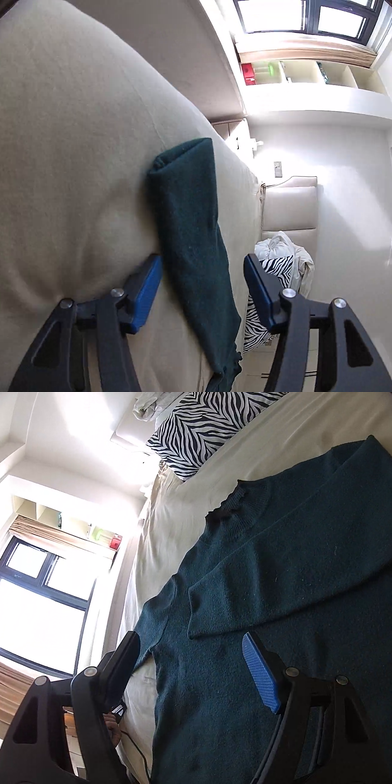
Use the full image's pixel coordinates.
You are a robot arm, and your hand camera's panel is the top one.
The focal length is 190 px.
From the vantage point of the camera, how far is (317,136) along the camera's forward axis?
1686mm

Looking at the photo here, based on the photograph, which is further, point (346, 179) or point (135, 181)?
point (346, 179)

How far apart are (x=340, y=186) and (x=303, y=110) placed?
35.92 inches

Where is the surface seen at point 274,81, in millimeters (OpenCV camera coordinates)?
(810, -1223, 1569)

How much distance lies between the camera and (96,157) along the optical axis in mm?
63

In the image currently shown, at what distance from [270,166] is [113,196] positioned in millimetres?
1978

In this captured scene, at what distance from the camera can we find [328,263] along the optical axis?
1542 mm

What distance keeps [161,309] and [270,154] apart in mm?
2007

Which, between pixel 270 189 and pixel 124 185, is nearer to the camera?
pixel 124 185

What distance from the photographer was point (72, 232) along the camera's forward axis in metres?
0.05

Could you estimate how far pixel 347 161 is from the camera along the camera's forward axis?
61.08 inches

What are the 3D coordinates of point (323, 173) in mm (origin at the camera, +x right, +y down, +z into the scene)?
(1366, -265, 1649)

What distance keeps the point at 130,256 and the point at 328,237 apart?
6.944 feet

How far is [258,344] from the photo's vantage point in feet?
2.33

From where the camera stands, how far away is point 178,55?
889 millimetres

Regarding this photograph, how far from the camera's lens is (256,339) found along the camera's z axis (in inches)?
27.83

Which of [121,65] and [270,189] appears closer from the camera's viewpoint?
[121,65]
